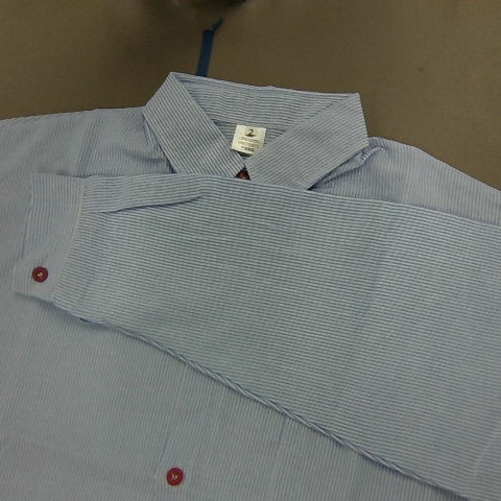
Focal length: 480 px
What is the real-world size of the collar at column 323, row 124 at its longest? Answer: about 186 millimetres
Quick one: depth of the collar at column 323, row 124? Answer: about 393 millimetres
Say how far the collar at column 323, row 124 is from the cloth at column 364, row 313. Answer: about 155 millimetres
